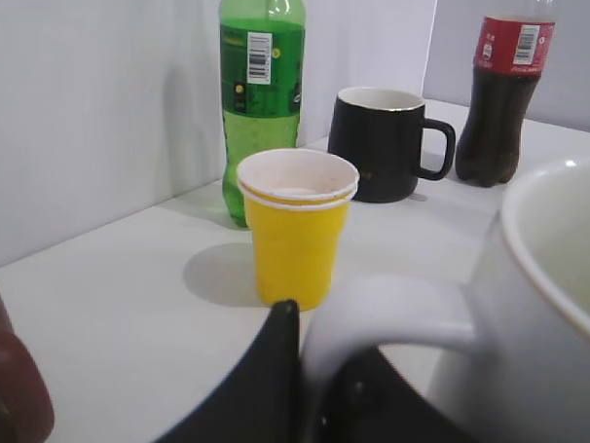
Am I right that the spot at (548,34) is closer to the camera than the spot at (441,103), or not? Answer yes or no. Yes.
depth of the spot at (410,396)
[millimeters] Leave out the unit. 78
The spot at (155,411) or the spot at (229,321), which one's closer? spot at (155,411)
